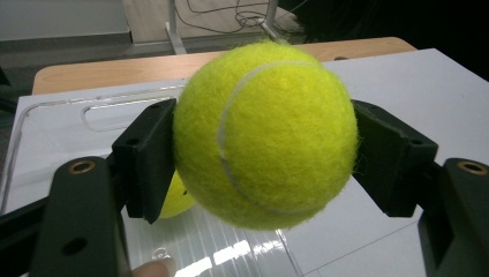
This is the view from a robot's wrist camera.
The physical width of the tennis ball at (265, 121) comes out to 3 inches.
